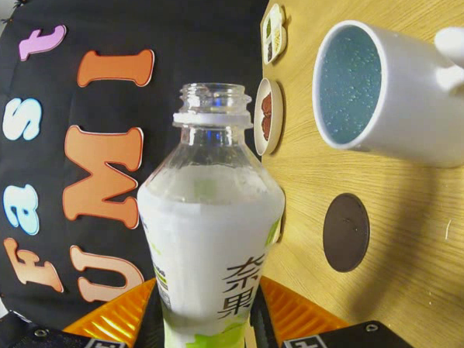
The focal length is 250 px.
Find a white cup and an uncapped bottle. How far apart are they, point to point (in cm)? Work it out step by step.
White cup: pixel (402, 96), depth ≈ 7.3 cm
Uncapped bottle: pixel (209, 224), depth ≈ 8.3 cm
Gap in the image plane ≈ 9.2 cm
Depth gap = 8.3 − 7.3 = 1.0 cm
Total distance = √(gap in the image plane² + depth gap²) = √(9.2² + 1.0²) = 9.3 cm
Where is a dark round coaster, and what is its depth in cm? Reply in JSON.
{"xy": [346, 232], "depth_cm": 24.6}
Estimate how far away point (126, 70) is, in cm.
77.4
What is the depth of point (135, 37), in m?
0.775
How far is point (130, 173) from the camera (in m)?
0.763
